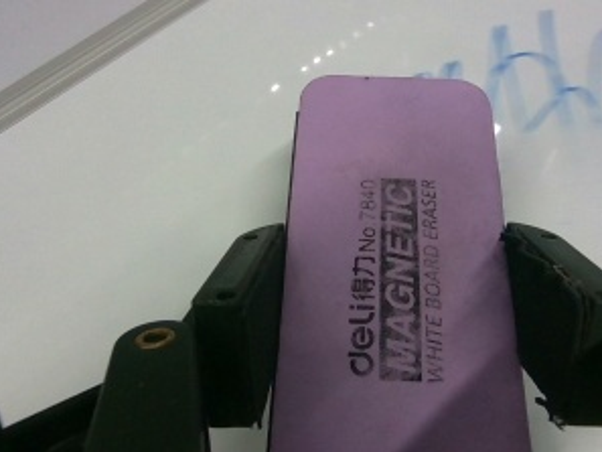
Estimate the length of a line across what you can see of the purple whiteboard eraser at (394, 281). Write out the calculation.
Real size ~ 4.3 cm
Endpoints: (286, 281), (507, 281)
Size in the image = 507 - 286 = 221 px
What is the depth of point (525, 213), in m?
0.13
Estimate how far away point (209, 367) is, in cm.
7.2
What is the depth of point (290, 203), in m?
0.09
